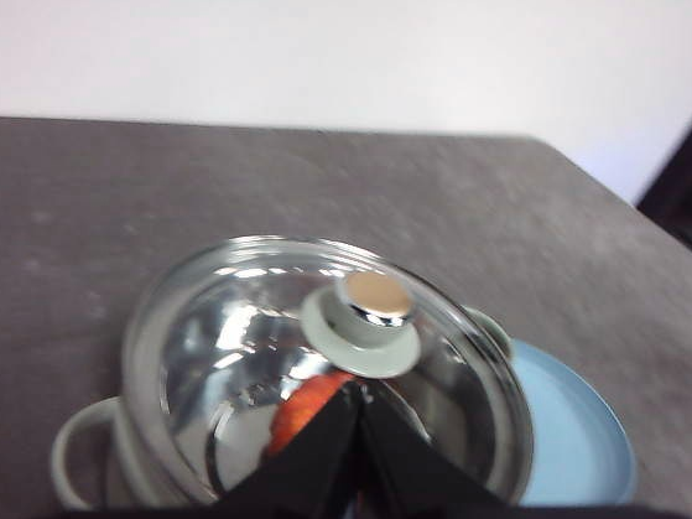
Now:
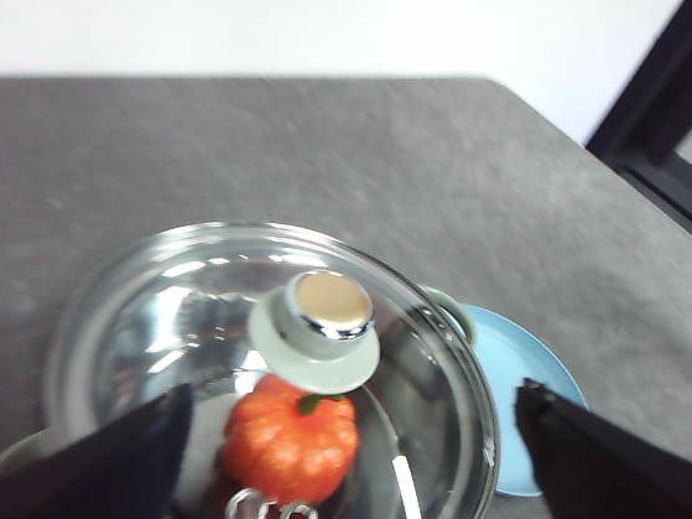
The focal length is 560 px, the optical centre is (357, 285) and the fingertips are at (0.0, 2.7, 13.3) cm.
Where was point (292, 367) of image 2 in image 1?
[340, 352]
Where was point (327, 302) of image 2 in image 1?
[373, 295]
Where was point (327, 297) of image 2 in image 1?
[372, 292]
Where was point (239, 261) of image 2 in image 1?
[294, 273]
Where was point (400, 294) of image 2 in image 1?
[438, 308]
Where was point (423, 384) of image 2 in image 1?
[459, 392]
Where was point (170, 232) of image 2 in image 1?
[234, 240]
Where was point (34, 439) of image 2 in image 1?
[103, 405]
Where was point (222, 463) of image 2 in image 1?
[267, 454]
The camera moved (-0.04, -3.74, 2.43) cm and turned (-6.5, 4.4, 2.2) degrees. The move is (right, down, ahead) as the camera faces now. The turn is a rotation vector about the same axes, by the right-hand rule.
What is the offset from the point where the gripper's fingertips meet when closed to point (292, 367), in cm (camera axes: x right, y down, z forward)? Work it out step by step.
In image 1: (340, 352)
Lens distortion: small
Corrected for the turn = (340, 352) rotated by (6.5, -4.4, -2.2) degrees = (298, 290)
Disparity in y = 290 - 367 = -77 px
Pixels from centre = 290 - 285 = 5 px
Depth = (focal length * move down - pixels from centre * move ahead) / disparity = (560 * (-3.74) - 5 * 2.43) / (-77) = (-2094.4 - 12.15) / (-77) = -2106.55 / (-77) = 27.4 cm
Right of the camera = (x - centre x) * depth / focal length = (292 - 357) * 27.4 / 560 = -3.2 cm
Down from the camera = (y - centre y) * depth / focal length = (367 - 285) * 27.4 / 560 = 4.0 cm
From the fingertips = (right, down, depth) - fingertips = (-3.2, 4.0, 27.4) - (0.0, 2.7, 13.3) = (-3.2, 1.3, 14.1) cm
Would closing now pinch that exact spot? no
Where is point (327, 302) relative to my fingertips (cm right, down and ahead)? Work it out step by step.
In image 1: (373, 295)
Lens distortion: small
Corrected for the turn = (373, 295) rotated by (6.5, -4.4, -2.2) degrees = (329, 231)
Disparity in y = 231 - 302 = -71 px
Pixels from centre = 231 - 285 = -54 px
Depth = (focal length * move down - pixels from centre * move ahead) / disparity = (560 * (-3.74) - (-54) * 2.43) / (-71) = (-2094.4 - (-131.22)) / (-71) = -1963.18 / (-71) = 27.7 cm
Right of the camera = (x - centre x) * depth / focal length = (327 - 357) * 27.7 / 560 = -1.5 cm
Down from the camera = (y - centre y) * depth / focal length = (302 - 285) * 27.7 / 560 = 0.8 cm
From the fingertips = (right, down, depth) - fingertips = (-1.5, 0.8, 27.7) - (0.0, 2.7, 13.3) = (-1.5, -1.9, 14.4) cm
Would closing now pinch that exact spot? no
